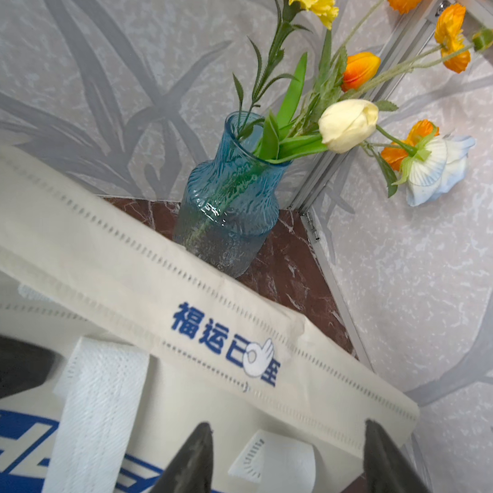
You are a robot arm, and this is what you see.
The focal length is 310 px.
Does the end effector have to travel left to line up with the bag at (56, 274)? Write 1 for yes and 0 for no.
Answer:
1
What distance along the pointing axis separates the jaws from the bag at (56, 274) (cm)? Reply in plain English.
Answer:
Measured along the approach axis, the fingertips are short of the bag at (56, 274) by 1.8 cm.
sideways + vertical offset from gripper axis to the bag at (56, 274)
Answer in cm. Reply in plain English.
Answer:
The sideways and vertical offset from the gripper's axis to the bag at (56, 274) is 7.0 cm left and 4.3 cm up.
